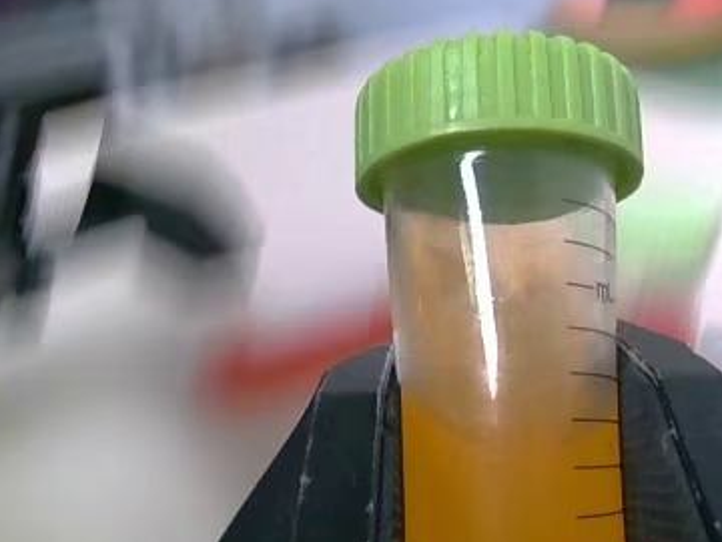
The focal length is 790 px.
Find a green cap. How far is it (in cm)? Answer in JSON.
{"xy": [502, 89], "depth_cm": 8.0}
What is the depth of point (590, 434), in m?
0.083
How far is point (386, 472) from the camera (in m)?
0.073
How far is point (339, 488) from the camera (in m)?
0.069
